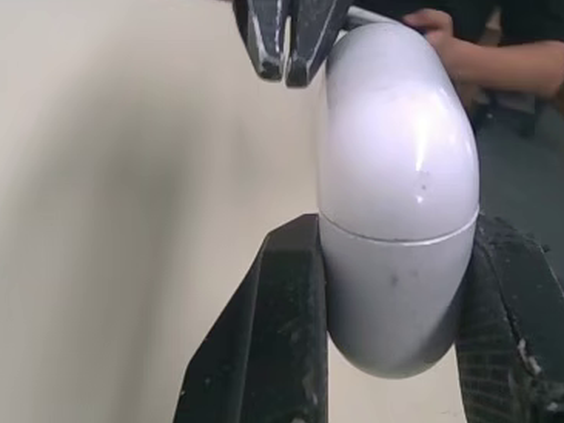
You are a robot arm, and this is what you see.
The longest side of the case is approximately 4.9 cm.
